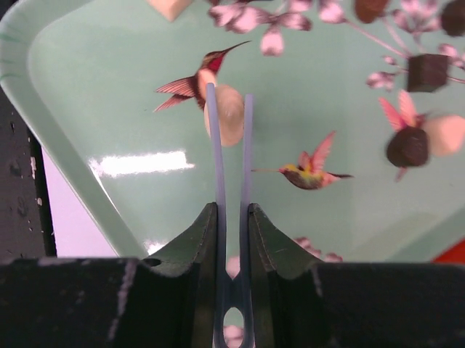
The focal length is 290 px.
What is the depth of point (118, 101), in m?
0.202
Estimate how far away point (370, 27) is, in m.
0.218
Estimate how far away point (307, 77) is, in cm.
21.6
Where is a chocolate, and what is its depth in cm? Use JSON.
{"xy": [429, 69], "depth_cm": 21.1}
